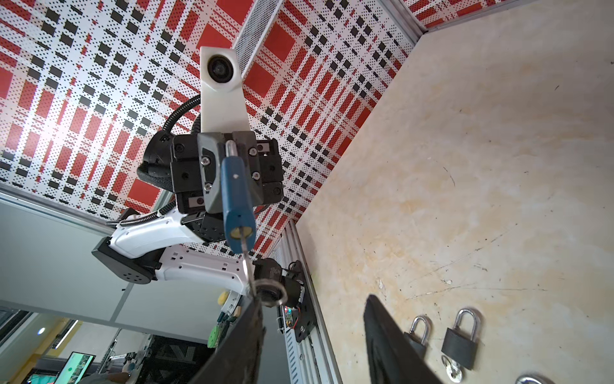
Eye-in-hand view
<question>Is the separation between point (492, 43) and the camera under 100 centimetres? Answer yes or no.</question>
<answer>yes</answer>
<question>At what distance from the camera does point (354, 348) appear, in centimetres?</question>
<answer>Its depth is about 38.0 centimetres.</answer>
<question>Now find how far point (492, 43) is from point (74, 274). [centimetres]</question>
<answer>Somewhere around 131.1 centimetres.</answer>
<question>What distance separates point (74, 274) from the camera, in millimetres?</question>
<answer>Depth: 720 millimetres.</answer>
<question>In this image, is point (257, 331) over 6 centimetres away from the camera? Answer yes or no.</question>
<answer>yes</answer>
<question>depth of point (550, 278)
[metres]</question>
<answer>About 0.229 metres.</answer>
